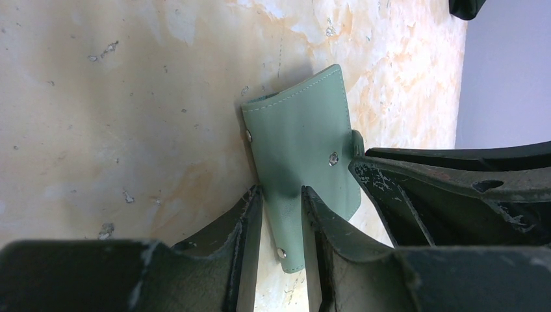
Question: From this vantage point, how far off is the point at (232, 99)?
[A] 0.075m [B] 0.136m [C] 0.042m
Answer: [B]

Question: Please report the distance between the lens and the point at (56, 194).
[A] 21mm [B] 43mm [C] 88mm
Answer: [C]

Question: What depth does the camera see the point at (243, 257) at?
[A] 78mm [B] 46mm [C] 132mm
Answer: [A]

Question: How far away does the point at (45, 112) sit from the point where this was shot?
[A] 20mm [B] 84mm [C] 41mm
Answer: [B]

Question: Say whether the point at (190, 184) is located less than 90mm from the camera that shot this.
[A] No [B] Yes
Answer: [A]

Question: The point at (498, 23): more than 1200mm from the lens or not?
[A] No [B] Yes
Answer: [A]

